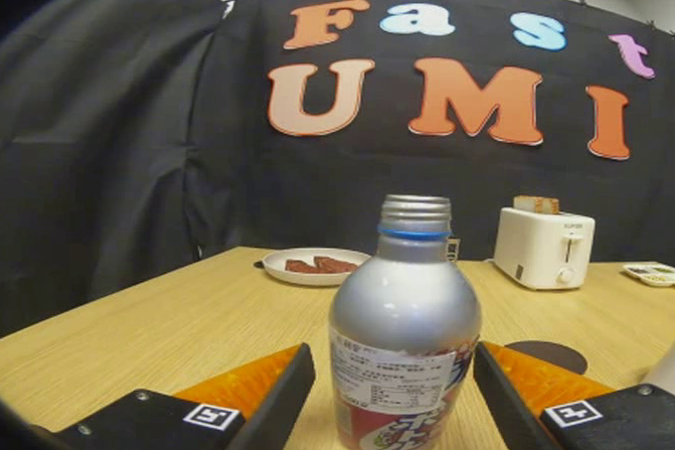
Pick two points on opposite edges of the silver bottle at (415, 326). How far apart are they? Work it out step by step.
Actual span ≈ 6.3 cm
Edges: (329, 326), (481, 326)
Span in pixels = 481 - 329 = 152 px
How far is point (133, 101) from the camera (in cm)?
64.6
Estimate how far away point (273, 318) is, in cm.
39.5
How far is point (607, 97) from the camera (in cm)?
71.6
